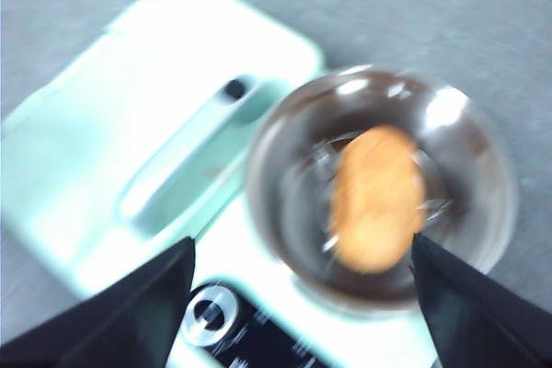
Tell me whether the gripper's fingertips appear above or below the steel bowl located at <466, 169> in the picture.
Below
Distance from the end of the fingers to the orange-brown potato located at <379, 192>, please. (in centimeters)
Roughly 12.8 centimetres
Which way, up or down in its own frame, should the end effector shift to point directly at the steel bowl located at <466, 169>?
Down
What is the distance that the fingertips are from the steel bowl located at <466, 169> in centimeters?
Roughly 17.6 centimetres
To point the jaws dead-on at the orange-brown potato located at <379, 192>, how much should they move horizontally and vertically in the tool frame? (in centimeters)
4.5 centimetres right, then 4.0 centimetres down
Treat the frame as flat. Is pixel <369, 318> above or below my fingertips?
Below
